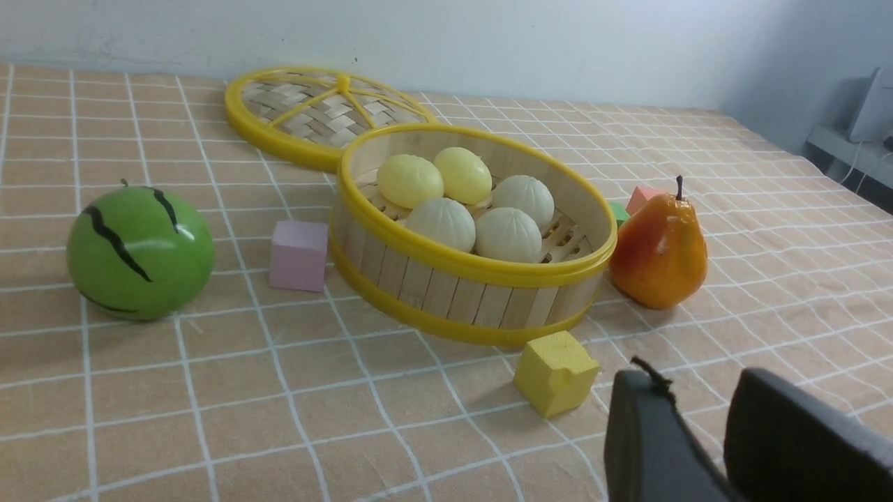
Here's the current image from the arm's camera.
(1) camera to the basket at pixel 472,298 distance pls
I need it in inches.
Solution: About 16.3 in.
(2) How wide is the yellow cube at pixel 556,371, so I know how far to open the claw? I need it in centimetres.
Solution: About 4.8 cm.
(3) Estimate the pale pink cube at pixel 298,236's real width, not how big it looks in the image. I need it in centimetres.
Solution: About 3.5 cm.
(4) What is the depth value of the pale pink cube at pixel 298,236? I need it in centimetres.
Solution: About 42.3 cm.
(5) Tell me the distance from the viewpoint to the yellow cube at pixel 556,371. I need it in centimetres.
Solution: About 37.9 cm.
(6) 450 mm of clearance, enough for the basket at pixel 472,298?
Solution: Yes.
